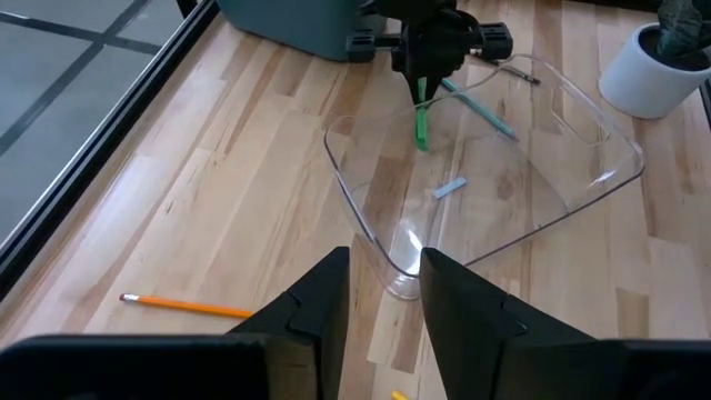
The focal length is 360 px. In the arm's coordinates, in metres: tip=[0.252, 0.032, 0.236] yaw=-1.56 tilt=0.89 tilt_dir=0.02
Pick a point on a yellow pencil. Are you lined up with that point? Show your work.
Yellow pencil: at (149, 300)
Spot straight below the gripper: (372, 368)
Error right in the picture ≈ -0.219 m
Error up in the picture ≈ 0.059 m
Picture right, in the arm's axes = (cos(yaw), sin(yaw)) = (cos(-1.56), sin(-1.56)) = (0.011, -1.000)
Picture up, in the arm's axes = (-sin(yaw), cos(yaw)) = (1.000, 0.011)
Move = error right · picture right + error up · picture up = -0.219 · (0.011, -1.000) + 0.059 · (1.000, 0.011) = (0.057, 0.220) m
New position = tip + move = (0.252, 0.032) + (0.057, 0.220) = (0.309, 0.252) m
Distance to move = √(0.057² + 0.220²) = 0.227 m
Lined up (within 0.02 m)? 0.227 ≥ 0.02, so no
